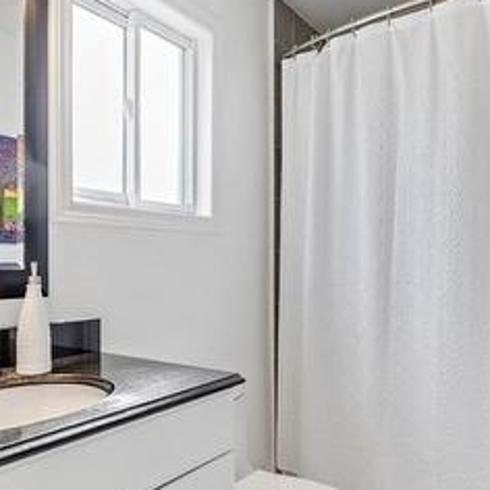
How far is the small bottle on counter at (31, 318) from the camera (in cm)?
120.9
